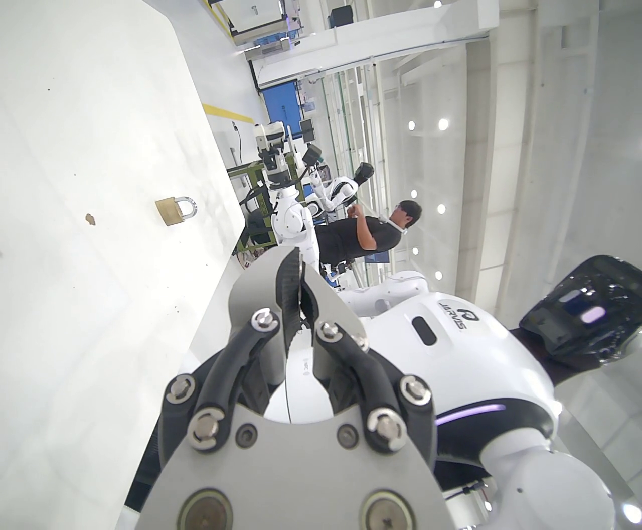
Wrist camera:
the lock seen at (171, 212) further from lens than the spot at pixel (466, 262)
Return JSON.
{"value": false}
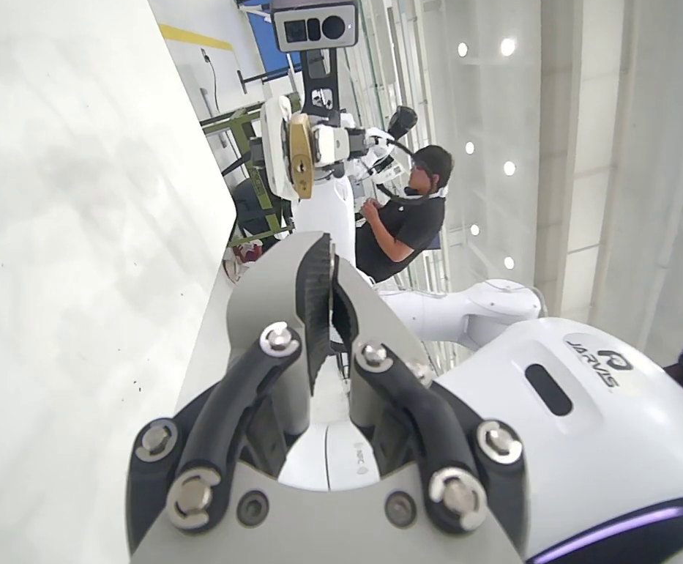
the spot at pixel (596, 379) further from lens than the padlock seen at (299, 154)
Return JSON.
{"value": true}
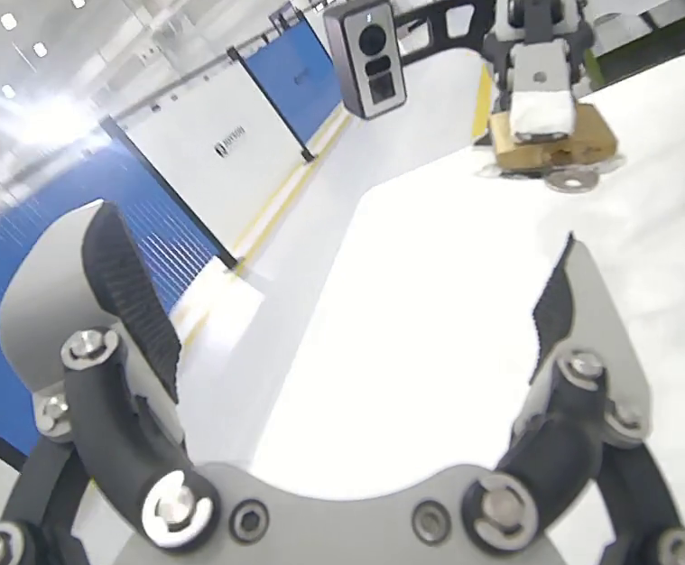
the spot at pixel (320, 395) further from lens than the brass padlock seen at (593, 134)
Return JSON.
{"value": true}
